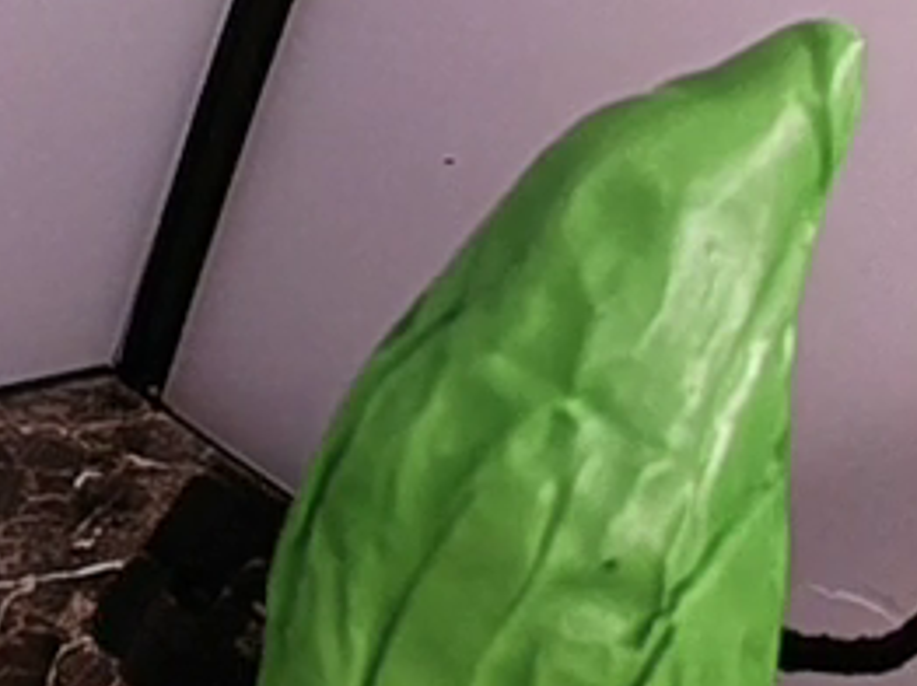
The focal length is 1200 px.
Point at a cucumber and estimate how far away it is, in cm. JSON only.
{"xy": [526, 586], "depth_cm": 7.2}
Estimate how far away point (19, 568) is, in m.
0.59
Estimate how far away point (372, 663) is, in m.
0.07
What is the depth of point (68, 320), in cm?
82.0
